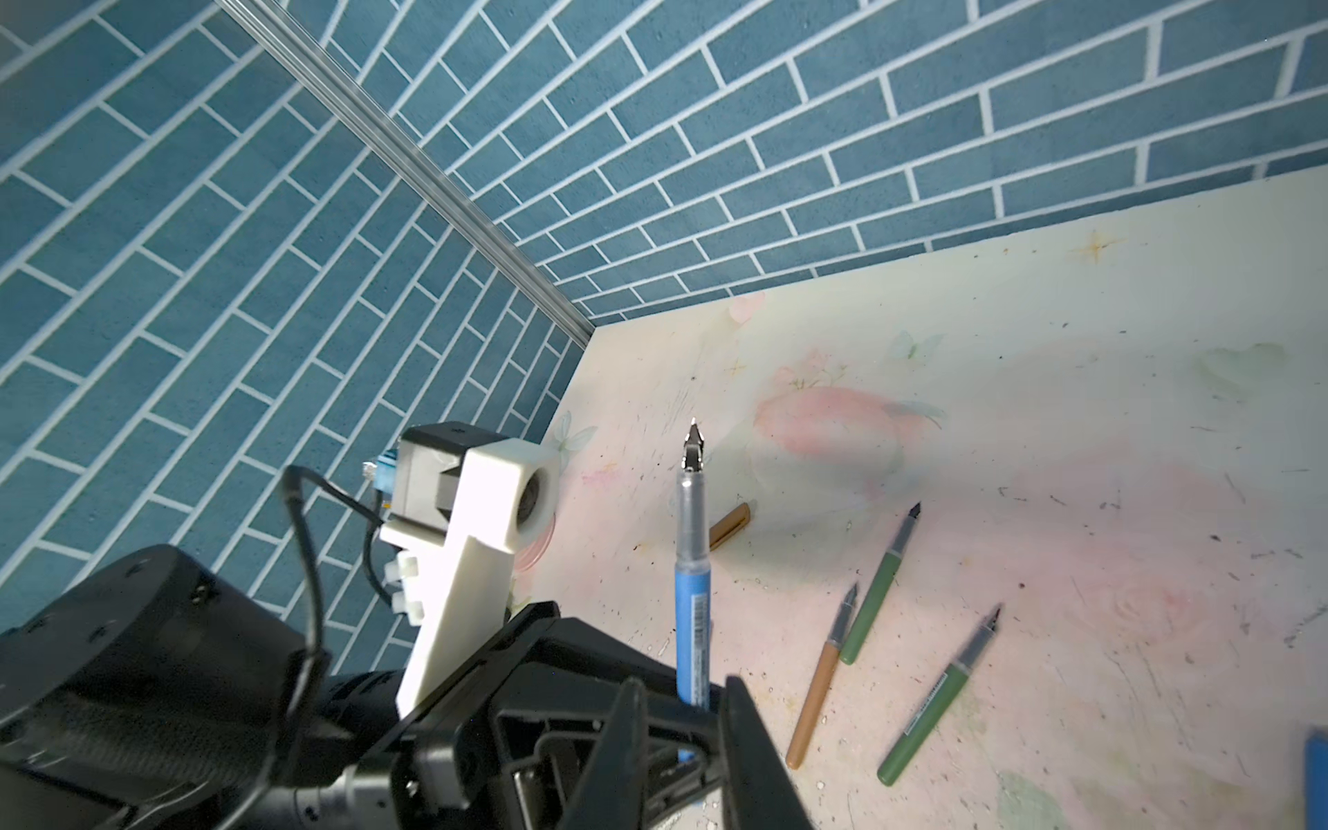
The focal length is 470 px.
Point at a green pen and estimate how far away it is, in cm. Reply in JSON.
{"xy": [961, 667], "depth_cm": 29.0}
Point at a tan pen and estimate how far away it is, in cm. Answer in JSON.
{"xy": [827, 661], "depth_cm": 33.2}
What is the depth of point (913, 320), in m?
0.443
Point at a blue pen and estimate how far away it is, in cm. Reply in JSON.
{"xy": [685, 612], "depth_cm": 14.3}
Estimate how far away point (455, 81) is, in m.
0.517
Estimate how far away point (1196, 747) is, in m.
0.227
